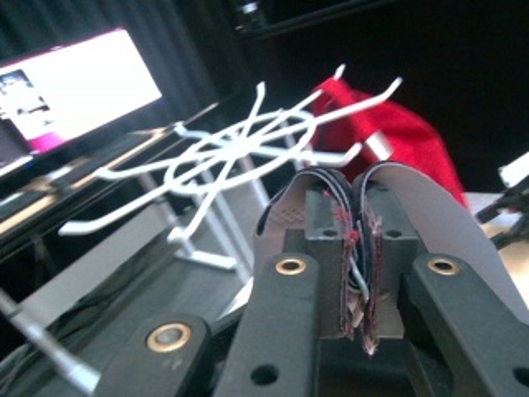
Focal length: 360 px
The monitor near column 60, row 91 is at a depth of 5 ft.
